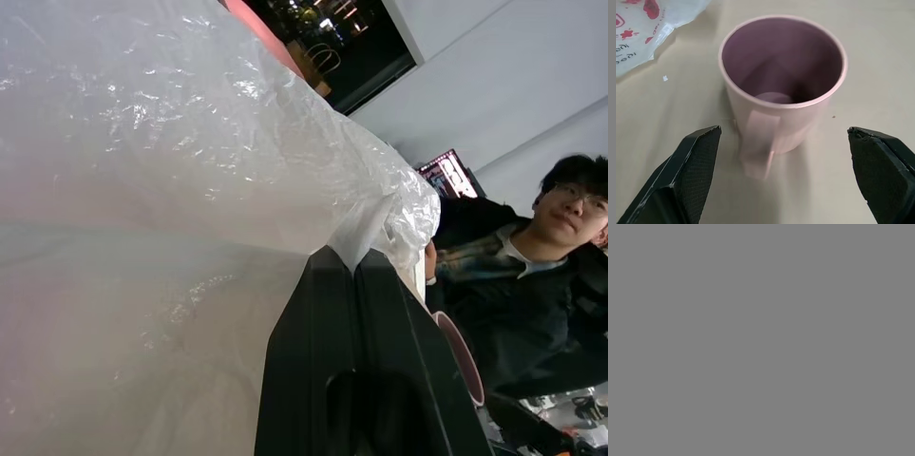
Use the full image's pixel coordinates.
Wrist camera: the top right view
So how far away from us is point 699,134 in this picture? Approximately 8.0 cm
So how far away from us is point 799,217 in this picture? Approximately 14.4 cm
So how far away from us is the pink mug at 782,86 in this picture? Approximately 18.5 cm
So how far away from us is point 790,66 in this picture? Approximately 16.2 cm
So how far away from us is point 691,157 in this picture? Approximately 6.7 cm
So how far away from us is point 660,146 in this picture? Approximately 17.1 cm
